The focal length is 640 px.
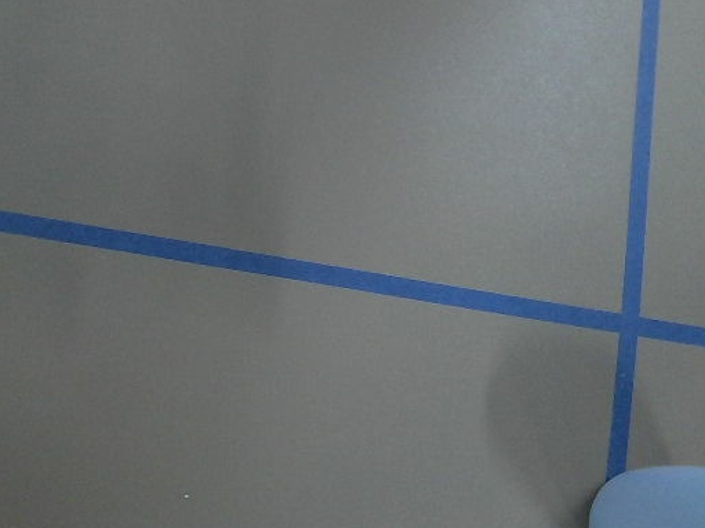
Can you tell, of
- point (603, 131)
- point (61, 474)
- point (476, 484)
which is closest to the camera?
point (61, 474)

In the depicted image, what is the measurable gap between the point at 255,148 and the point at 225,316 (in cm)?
8.6

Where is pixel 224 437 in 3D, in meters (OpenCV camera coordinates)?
(-0.061, 0.083, 0.302)

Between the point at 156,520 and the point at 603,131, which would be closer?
the point at 156,520

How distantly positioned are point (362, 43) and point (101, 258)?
0.171 metres

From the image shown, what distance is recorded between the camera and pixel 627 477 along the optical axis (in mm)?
303

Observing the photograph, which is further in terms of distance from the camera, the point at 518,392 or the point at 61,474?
the point at 518,392

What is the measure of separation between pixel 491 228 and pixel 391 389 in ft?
0.320

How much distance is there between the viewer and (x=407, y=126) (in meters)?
0.334

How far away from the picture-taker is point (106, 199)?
31.1 cm

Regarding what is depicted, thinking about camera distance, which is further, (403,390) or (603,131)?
(603,131)

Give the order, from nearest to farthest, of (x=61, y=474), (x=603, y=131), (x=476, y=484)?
(x=61, y=474) < (x=476, y=484) < (x=603, y=131)

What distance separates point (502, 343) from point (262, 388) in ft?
0.400

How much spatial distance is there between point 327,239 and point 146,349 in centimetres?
10.2

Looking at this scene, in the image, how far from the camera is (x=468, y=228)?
0.330 meters

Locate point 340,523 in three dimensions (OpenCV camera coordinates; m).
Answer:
(-0.006, 0.124, 0.303)

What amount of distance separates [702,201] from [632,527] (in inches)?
7.07

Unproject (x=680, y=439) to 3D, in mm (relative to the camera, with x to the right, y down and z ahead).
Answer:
(168, 90, 328)

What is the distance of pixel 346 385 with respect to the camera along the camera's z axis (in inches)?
12.29

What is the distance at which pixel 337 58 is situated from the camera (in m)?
0.335

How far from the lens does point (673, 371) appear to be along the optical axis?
0.333 meters

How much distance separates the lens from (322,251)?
0.320m

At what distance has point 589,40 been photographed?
35.3 cm
